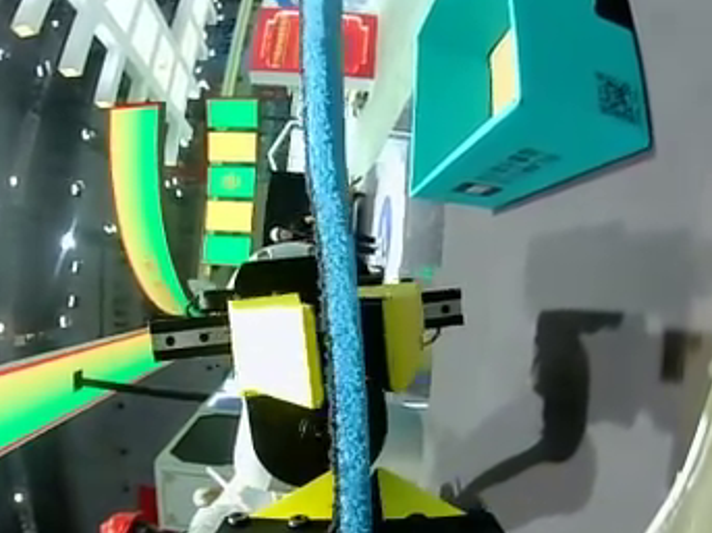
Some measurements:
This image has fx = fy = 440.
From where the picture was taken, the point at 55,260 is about 5.95 m away.
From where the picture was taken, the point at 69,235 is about 6.24 m away.
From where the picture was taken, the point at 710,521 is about 0.16 m away.
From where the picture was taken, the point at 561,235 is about 0.47 m away.
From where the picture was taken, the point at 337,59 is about 0.08 m away.
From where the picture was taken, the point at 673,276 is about 0.29 m away.
